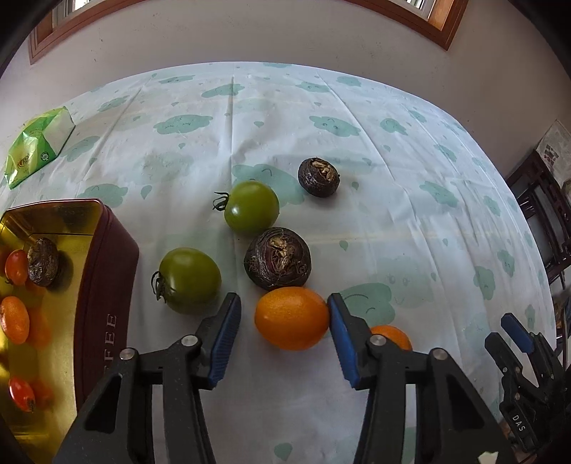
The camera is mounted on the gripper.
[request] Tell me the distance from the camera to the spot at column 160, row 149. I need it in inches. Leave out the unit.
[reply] 7.3
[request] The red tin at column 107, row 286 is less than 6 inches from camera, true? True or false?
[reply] true
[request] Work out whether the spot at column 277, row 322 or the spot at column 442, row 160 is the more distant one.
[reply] spot at column 442, row 160
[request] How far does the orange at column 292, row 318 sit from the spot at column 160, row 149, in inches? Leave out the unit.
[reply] 8.0
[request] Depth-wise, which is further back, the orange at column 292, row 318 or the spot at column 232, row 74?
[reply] spot at column 232, row 74
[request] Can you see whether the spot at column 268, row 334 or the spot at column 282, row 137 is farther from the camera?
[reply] spot at column 282, row 137
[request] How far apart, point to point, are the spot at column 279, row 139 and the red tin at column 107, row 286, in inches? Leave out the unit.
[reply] 7.9
